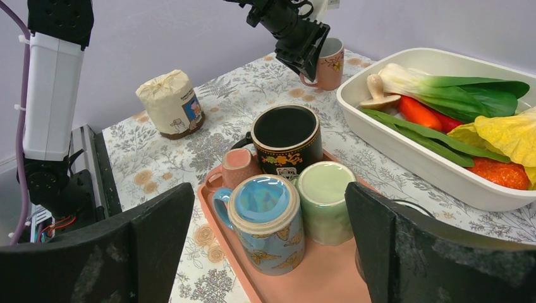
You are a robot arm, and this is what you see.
(1) The green cup at 323,199 stays put; if you carried the small pink cup at 239,167 there, would you move it right or left across the image?
Solution: Right.
(2) Does steering the gripper right carry it away from the black mug at 286,136? Return a boolean.
Solution: False
(3) Along the camera's axes, how far is it from the black mug at 286,136 to the blue butterfly mug at 265,221 in each of left/right, up/down and forward/back?
Solution: Left 2.7 cm, down 9.7 cm and back 9.9 cm.
(4) Does forward motion of 9 cm put the gripper's fingertips on the near side of the point level with the small pink cup at 239,167? Return a boolean.
Solution: True
